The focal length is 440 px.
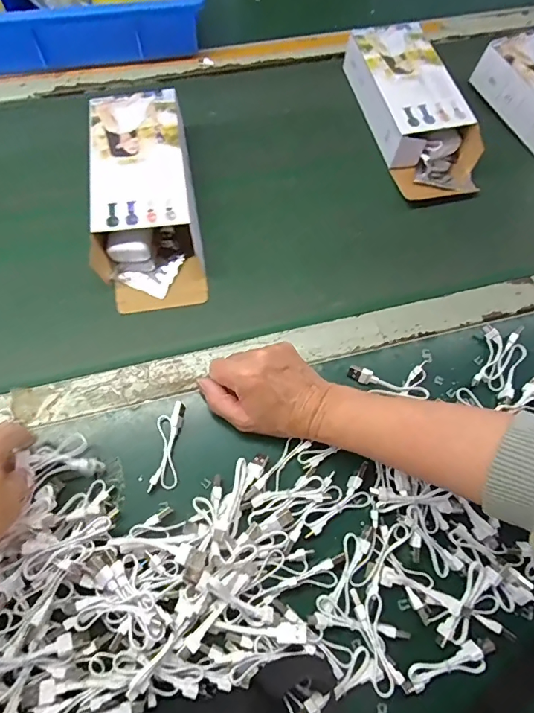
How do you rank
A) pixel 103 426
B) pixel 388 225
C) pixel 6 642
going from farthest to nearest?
pixel 388 225
pixel 103 426
pixel 6 642

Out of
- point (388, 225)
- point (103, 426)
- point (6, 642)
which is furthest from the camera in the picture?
point (388, 225)

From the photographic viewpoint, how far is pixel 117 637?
319 mm

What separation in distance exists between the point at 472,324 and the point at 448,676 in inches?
12.32

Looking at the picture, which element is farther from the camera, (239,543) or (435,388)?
(435,388)

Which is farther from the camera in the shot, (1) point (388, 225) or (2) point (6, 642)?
(1) point (388, 225)

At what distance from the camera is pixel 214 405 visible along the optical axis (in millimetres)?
390

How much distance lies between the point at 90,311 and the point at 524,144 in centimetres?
57.7

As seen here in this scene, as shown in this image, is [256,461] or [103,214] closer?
[256,461]

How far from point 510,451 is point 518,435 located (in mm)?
13

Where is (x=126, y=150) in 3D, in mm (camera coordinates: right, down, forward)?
(-151, -221, 474)

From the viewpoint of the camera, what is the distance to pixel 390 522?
374 millimetres

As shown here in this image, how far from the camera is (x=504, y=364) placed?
1.431ft

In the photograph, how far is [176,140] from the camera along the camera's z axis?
1.575ft

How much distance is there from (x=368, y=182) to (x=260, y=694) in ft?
1.73

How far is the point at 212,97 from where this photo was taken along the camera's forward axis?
1.838 ft

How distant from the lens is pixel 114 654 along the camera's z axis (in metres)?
0.32

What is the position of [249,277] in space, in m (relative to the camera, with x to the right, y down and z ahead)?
(-0.021, -0.096, 0.537)

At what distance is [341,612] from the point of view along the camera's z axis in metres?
0.35

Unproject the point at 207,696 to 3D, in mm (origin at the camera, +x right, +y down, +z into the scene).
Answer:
(-42, 244, 316)

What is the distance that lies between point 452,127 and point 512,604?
493mm

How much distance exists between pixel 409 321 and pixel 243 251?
0.728 ft

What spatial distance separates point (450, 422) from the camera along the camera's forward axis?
311 millimetres
